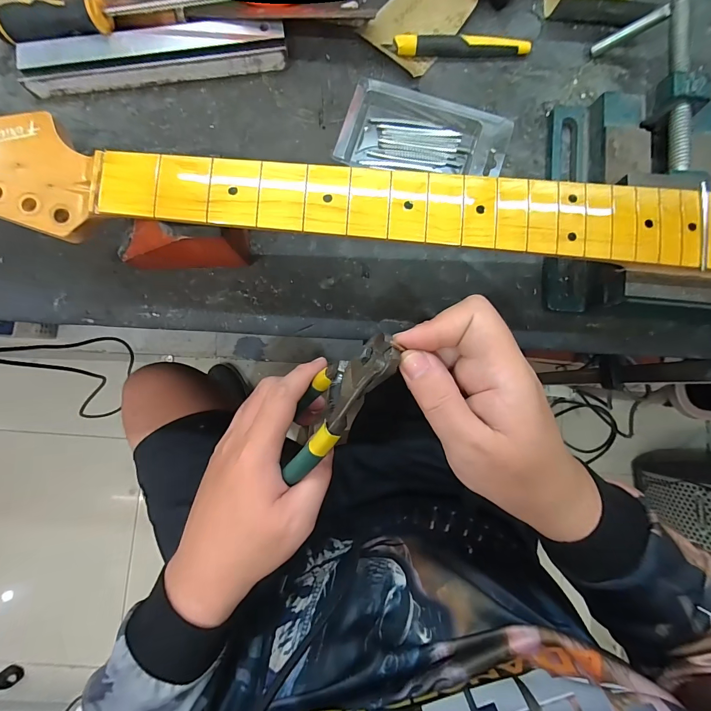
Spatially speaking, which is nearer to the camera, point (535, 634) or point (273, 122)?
point (535, 634)

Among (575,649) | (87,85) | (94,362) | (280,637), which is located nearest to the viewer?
(575,649)

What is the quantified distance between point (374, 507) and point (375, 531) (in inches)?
1.66

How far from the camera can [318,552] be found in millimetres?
333

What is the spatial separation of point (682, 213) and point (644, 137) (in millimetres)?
90

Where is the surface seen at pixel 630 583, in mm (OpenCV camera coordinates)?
(173, 144, 223)

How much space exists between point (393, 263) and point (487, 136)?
13.4 cm

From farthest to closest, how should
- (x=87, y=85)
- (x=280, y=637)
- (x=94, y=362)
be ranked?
(x=94, y=362) → (x=87, y=85) → (x=280, y=637)

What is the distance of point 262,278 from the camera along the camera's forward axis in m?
0.303

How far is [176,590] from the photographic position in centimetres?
24.3

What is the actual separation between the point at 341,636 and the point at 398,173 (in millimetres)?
332

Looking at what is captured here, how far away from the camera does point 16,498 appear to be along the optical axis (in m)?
1.063

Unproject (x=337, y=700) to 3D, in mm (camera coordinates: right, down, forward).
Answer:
(-12, 229, 236)

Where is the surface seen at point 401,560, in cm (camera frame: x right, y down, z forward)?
(3.9, 17.5, 30.2)

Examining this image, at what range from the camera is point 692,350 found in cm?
30.3

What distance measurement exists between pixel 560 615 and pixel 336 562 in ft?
0.629

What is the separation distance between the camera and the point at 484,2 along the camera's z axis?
334 mm

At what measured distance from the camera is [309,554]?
33.5 cm

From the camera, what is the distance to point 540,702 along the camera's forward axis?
0.630 feet

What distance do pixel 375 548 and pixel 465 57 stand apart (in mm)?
453

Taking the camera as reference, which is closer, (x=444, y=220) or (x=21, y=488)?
(x=444, y=220)

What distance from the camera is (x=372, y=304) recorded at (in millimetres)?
303

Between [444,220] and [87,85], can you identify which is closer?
[444,220]
